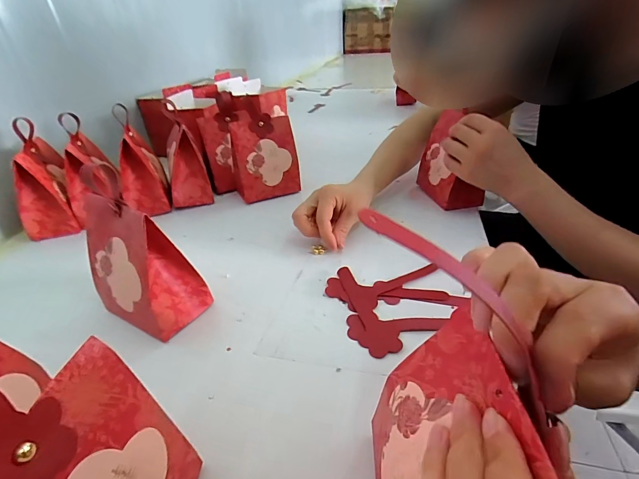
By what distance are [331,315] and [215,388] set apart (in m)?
0.126

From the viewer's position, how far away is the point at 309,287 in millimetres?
391

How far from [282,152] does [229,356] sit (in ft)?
1.169

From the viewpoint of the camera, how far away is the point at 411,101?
1.118 meters

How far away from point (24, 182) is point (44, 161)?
0.142 feet

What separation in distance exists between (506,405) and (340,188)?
13.76 inches

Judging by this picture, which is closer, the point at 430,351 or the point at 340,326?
the point at 430,351

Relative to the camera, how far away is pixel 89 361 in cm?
16.5

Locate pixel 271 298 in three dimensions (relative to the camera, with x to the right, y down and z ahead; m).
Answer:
(-0.053, 0.066, 0.380)

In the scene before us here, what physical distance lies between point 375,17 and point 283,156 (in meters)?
2.359

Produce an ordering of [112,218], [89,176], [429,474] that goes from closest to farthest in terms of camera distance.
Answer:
1. [429,474]
2. [112,218]
3. [89,176]

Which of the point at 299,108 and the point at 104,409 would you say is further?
the point at 299,108

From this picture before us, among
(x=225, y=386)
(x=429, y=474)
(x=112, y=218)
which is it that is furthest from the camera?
(x=112, y=218)

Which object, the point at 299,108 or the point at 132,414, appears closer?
the point at 132,414

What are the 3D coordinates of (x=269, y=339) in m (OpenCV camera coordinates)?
(-0.048, 0.096, 0.330)

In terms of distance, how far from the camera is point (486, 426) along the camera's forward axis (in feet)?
0.444

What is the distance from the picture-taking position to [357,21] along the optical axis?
2468 mm

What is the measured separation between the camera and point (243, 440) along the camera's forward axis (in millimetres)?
252

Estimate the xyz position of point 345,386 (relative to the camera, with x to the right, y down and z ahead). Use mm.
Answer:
(21, 121, 282)

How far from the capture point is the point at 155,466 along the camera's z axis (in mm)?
186

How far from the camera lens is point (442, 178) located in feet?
1.703

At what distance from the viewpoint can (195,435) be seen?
25.5 cm

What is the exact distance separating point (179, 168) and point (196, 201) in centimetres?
6.0
